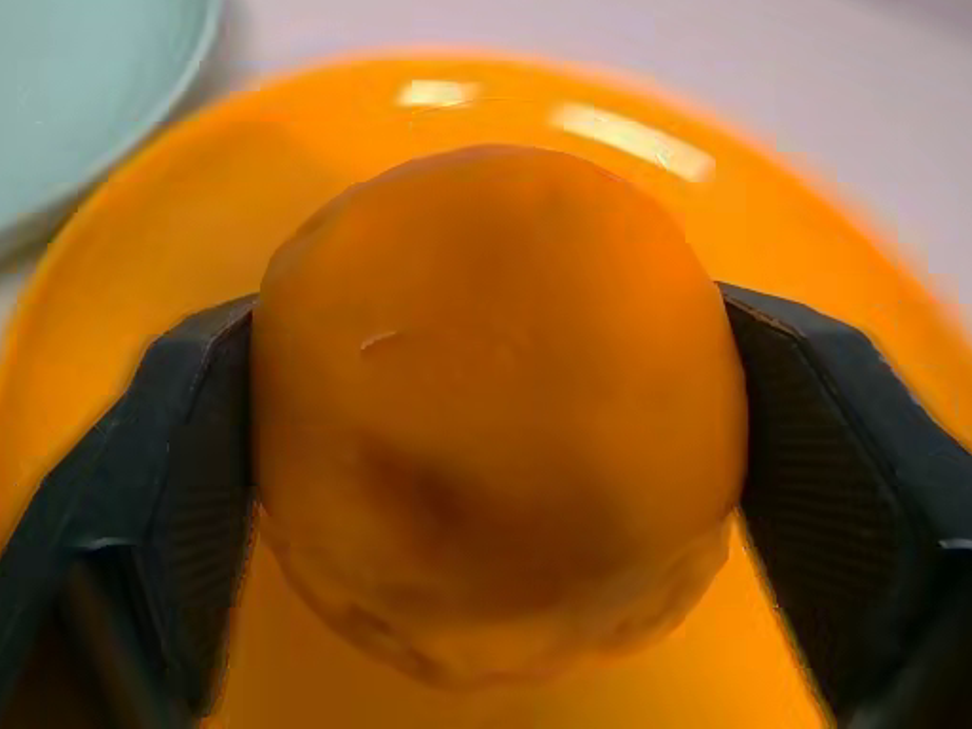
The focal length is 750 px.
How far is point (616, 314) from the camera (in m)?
0.076
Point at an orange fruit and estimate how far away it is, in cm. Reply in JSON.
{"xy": [498, 386], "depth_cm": 7.4}
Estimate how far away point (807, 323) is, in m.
0.078
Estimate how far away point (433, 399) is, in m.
0.074
